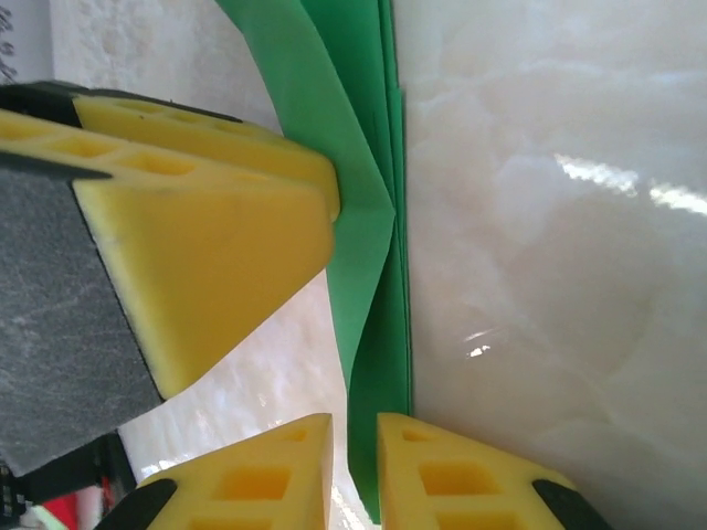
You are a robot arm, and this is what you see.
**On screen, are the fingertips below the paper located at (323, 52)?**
Yes.

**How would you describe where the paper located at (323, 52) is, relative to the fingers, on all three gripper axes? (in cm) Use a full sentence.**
The displacement from the fingertips to the paper located at (323, 52) in the end-effector frame is 0.7 centimetres left, 7.4 centimetres up and 3.6 centimetres forward.

